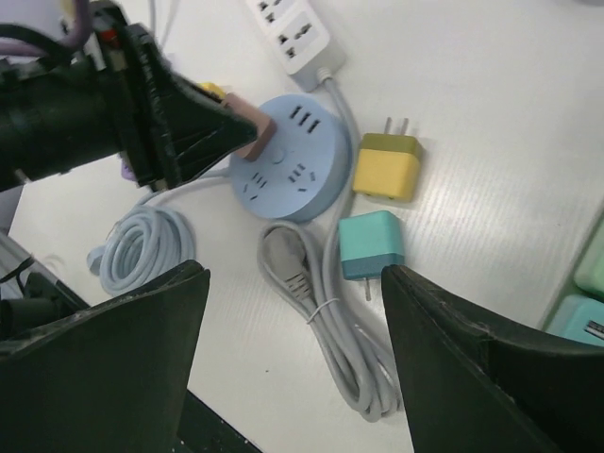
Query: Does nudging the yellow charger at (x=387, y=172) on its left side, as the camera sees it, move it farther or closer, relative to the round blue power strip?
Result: farther
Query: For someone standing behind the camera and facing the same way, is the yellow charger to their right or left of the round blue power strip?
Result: right
